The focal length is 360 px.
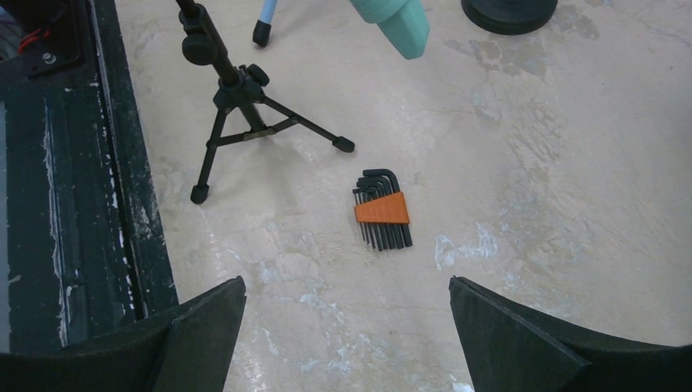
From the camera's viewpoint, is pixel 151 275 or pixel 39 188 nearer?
pixel 151 275

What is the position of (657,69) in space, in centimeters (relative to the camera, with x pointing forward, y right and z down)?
(37.6, 32.8, -14.0)

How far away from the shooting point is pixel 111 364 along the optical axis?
0.06 meters

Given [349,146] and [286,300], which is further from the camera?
[349,146]

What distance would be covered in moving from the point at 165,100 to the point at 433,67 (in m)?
0.32

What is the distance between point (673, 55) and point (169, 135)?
1.847 feet

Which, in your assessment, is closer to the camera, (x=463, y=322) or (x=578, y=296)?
(x=463, y=322)

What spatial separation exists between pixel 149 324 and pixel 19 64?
0.55m

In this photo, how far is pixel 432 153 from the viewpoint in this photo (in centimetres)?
36.2

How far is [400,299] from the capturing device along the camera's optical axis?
1.026ft

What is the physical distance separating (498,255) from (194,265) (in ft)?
0.94

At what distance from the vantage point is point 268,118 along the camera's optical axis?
394 millimetres

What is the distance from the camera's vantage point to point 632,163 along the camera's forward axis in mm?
341

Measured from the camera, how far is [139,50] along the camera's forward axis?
1.476 feet

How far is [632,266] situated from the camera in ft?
1.00

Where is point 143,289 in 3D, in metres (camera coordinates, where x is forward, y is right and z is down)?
(0.338, -0.201, 0.086)

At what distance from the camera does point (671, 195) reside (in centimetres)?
32.6
